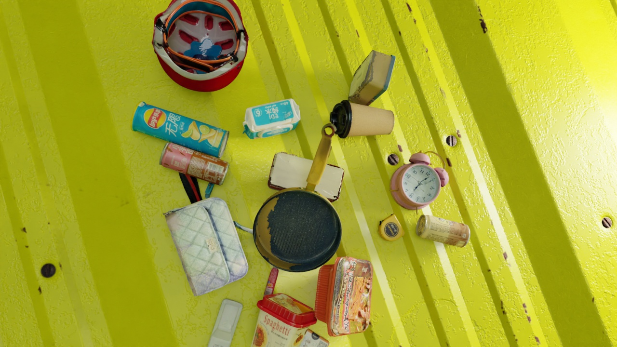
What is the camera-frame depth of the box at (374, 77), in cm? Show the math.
Edge pixels: (378, 51), (363, 105)
True size across the view ≈ 13.1 cm
Size in the image = √((378 - 363)² + (105 - 51)²) = 56 px
Focal length ≈ 440 px
Distance from the camera = focal length · true size / size in the image = 440 · 13.1 / 56 = 102.9 cm
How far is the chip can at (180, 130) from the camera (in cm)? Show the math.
Edge pixels: (133, 114), (226, 145)
True size across the view ≈ 22.4 cm
Size in the image = √((226 - 133)² + (145 - 114)²) = 98 px
Distance from the camera = focal length · true size / size in the image = 440 · 22.4 / 98 = 100.6 cm
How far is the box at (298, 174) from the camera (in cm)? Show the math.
Edge pixels: (270, 168), (342, 184)
True size across the view ≈ 16.9 cm
Size in the image = √((342 - 270)² + (184 - 168)²) = 74 px
Distance from the camera = focal length · true size / size in the image = 440 · 16.9 / 74 = 100.5 cm
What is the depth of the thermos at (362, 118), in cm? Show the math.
Edge pixels: (329, 118), (394, 118)
True size across the view ≈ 15.8 cm
Size in the image = 394 - 329 = 65 px
Distance from the camera = focal length · true size / size in the image = 440 · 15.8 / 65 = 107.0 cm
